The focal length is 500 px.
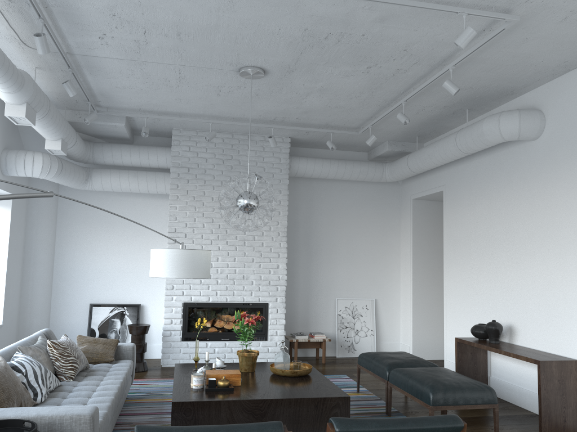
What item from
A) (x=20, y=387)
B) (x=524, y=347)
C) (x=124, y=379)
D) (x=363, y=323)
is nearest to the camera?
(x=20, y=387)

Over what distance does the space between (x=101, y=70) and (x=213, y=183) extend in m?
2.40

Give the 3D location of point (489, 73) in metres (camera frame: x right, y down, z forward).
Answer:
(1.91, -1.35, 4.73)

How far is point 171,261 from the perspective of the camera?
11.2 ft

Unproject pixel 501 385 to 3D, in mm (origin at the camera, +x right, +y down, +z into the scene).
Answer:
(2291, 1819, 5368)

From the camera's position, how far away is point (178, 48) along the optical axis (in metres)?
4.33

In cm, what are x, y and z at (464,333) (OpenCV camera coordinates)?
(216, 145, 615)

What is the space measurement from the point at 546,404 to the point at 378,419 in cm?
271

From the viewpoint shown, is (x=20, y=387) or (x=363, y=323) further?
(x=363, y=323)

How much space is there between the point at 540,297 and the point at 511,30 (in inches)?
101

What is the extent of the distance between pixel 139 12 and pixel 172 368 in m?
4.50

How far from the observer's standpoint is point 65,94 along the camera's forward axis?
561 centimetres

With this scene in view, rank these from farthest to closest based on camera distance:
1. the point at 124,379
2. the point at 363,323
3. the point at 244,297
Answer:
the point at 363,323 → the point at 244,297 → the point at 124,379

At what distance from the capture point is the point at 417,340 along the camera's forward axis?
7.54m

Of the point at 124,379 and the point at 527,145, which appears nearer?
the point at 124,379

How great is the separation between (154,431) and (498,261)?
4.55 m

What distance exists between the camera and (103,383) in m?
3.97

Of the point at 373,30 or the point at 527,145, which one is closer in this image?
the point at 373,30

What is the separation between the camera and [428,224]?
7755 mm

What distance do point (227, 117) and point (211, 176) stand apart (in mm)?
957

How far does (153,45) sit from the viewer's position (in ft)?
14.1

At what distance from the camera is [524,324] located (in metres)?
5.07

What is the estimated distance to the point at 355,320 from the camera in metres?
7.73
